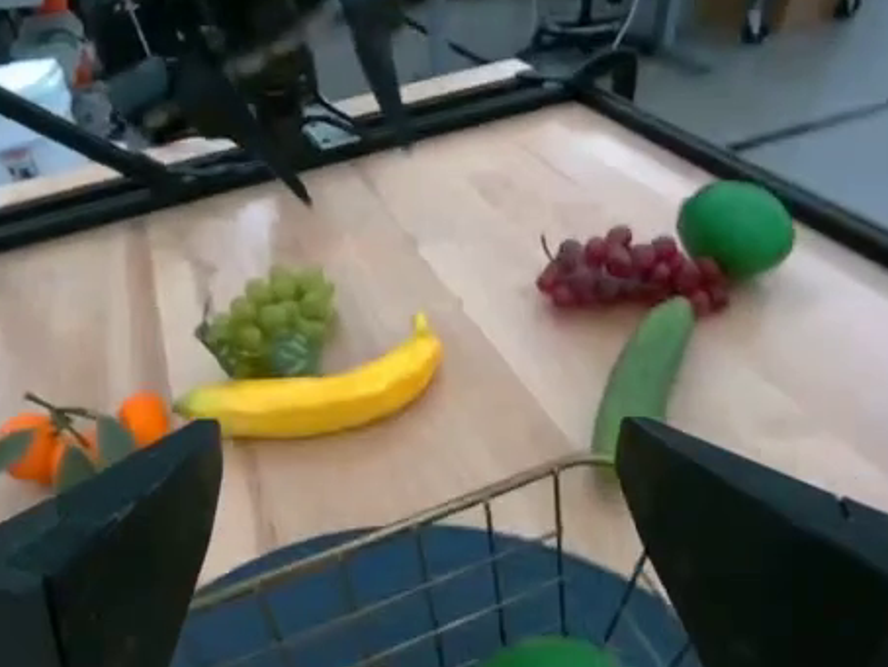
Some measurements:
Input: Tell me how much farther the gripper must advance to line up with the rough green oval fruit at pixel (734, 223). [metres]
Output: 0.358 metres
Input: How much do the fingers need to go left or right to get in line with the rough green oval fruit at pixel (734, 223), in metres?
Output: right 0.262 metres
